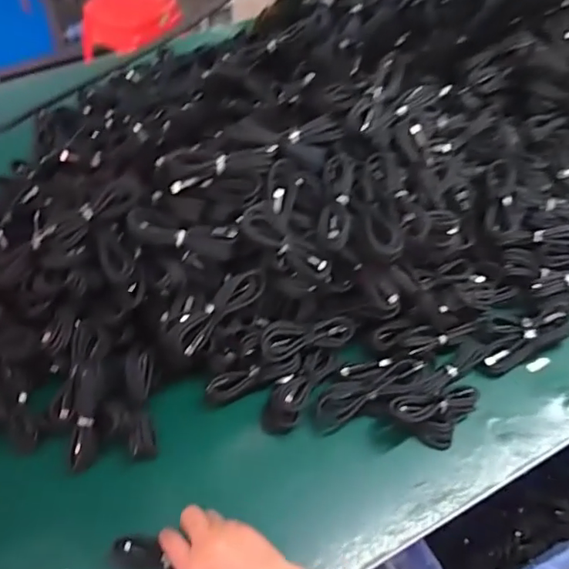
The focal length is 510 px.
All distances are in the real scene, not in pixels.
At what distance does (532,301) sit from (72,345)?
557 mm

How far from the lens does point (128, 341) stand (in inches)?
21.90

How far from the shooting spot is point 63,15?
215.7 centimetres

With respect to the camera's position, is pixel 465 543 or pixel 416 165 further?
pixel 465 543

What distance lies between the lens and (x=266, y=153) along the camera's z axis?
55.5 cm

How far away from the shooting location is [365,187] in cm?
59.4

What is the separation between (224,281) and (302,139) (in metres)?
0.190

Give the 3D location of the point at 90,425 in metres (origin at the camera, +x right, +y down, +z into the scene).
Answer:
(-0.199, 0.145, 0.491)

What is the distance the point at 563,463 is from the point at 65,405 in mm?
1031

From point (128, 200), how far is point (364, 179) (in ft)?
0.850

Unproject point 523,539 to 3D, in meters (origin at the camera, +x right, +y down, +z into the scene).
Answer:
(0.466, 0.506, 1.019)

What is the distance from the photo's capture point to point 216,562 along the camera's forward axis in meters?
0.380

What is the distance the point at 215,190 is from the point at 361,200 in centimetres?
16.2

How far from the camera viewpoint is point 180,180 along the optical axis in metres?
0.539

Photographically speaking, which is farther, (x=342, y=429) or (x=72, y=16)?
(x=72, y=16)

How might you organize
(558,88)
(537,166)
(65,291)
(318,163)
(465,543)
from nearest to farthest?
(65,291)
(318,163)
(537,166)
(558,88)
(465,543)

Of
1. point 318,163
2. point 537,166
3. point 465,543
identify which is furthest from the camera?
point 465,543

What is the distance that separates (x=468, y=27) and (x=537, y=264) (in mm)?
408

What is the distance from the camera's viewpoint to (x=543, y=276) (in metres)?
0.683

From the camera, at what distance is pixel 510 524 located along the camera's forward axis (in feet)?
3.372

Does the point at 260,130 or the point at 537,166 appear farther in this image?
the point at 537,166

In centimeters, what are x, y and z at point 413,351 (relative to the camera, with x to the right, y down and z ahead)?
(13.9, 7.7, 58.0)

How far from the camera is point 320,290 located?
1.956 feet
